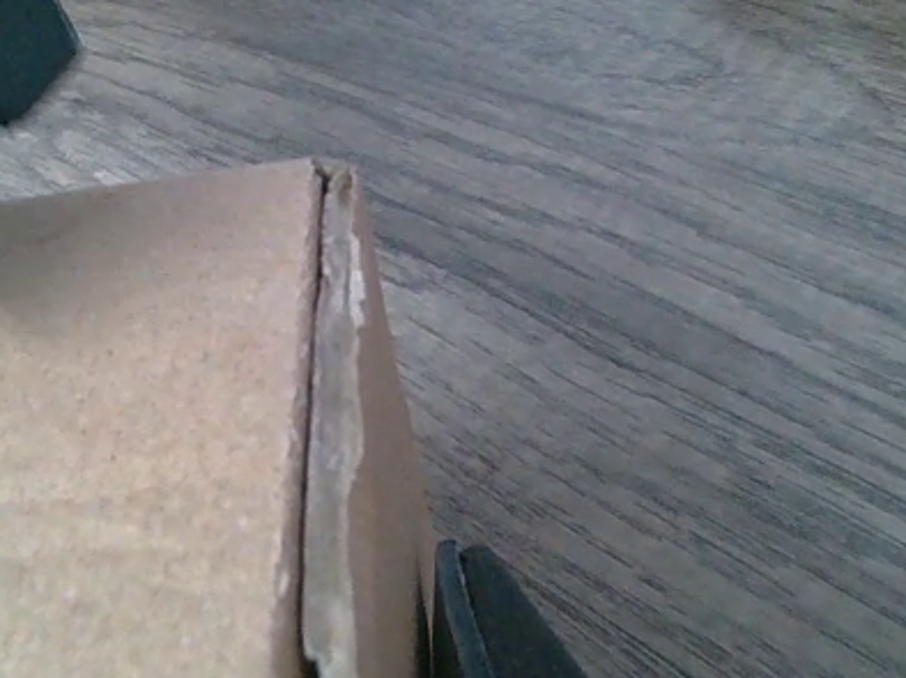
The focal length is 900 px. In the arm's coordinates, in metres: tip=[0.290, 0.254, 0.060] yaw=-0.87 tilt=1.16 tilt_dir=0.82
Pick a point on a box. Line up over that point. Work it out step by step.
Box: pixel (31, 511)
Where the gripper would land: (392, 599)
Gap right in the image ≈ -0.011 m
Gap up in the image ≈ -0.012 m (measured in the arm's xy plane; from this camera angle, the point appears above the landing spot)
Image right, in the arm's axes = (cos(yaw), sin(yaw)) = (cos(-0.87), sin(-0.87)) = (0.645, -0.764)
Image up, in the arm's axes = (-sin(yaw), cos(yaw)) = (0.764, 0.645)
Move = gap right * image right + gap up * image up = -0.011 * (0.645, -0.764) + (-0.012) * (0.764, 0.645) = (-0.016, 0.001) m
Target = tip + move = (0.290, 0.254) + (-0.016, 0.001) = (0.274, 0.255) m
Length of the move = sqrt((-0.016)^2 + 0.001^2) = 0.016 m
Lined up already (within 0.02 m)? 0.016 < 0.02, so yes
